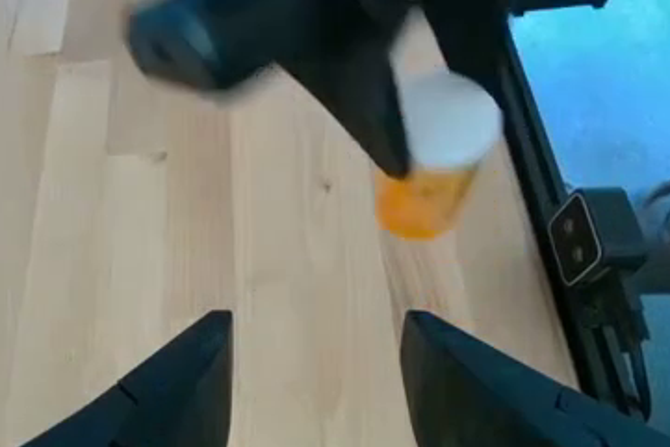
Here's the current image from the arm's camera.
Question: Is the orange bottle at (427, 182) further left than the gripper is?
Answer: no

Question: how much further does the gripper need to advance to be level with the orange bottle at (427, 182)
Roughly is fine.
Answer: Roughly 13 cm ahead of the tips.

